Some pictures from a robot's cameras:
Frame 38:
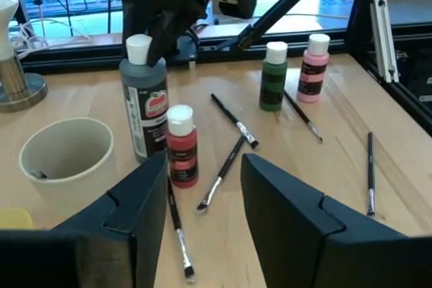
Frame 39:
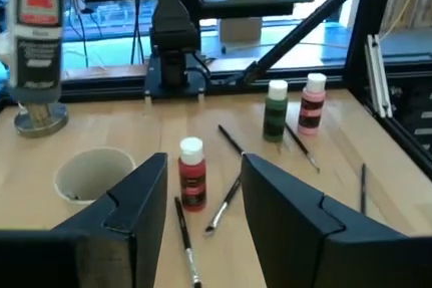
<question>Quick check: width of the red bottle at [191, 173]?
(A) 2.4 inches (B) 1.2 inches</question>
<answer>(B) 1.2 inches</answer>
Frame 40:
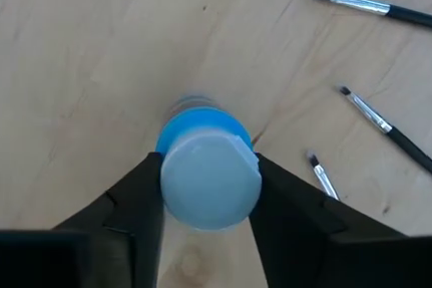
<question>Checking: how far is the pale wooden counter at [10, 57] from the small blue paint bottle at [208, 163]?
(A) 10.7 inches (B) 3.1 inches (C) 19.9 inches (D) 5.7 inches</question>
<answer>(D) 5.7 inches</answer>
